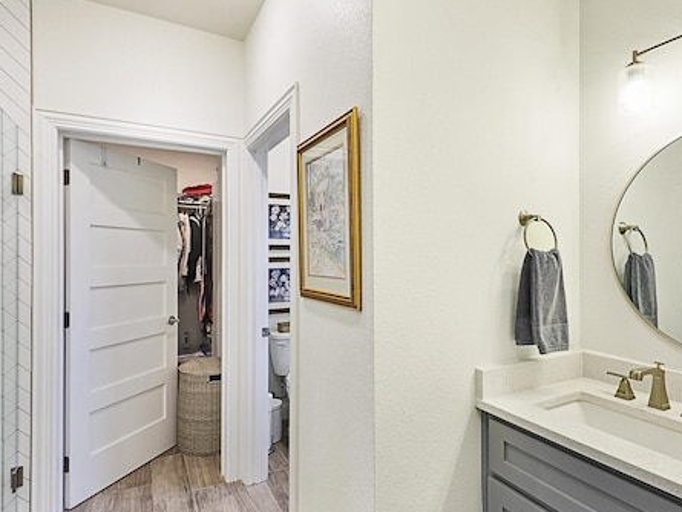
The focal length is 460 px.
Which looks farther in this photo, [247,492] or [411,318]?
[247,492]

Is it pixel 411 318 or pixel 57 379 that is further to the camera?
pixel 57 379

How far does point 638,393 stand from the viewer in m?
1.49

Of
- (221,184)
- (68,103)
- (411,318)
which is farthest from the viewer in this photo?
(221,184)

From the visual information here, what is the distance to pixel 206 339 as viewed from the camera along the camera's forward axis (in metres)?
4.90

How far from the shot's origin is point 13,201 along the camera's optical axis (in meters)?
2.43

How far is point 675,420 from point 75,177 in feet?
9.85

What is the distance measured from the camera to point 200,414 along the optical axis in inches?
130

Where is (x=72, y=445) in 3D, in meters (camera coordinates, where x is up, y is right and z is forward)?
(-1.04, -1.45, 2.70)

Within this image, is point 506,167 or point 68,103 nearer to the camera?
point 506,167

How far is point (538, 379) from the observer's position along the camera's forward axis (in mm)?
1592

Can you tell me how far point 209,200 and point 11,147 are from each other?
94.0 inches

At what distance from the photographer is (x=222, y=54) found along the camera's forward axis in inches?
114

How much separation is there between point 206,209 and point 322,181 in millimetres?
3333

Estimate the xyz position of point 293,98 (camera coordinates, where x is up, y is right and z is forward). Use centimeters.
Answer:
(67, -19, 197)

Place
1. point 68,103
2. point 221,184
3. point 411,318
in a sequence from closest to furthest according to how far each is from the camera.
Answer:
1. point 411,318
2. point 68,103
3. point 221,184

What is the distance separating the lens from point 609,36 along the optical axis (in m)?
1.62

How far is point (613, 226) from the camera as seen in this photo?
161cm

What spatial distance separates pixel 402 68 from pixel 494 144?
42 cm

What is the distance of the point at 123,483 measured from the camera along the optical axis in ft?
9.73

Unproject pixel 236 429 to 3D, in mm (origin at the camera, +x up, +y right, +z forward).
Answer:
(-1068, -623, 2914)

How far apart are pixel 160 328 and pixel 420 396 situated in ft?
7.99

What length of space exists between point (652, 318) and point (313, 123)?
1.42 metres
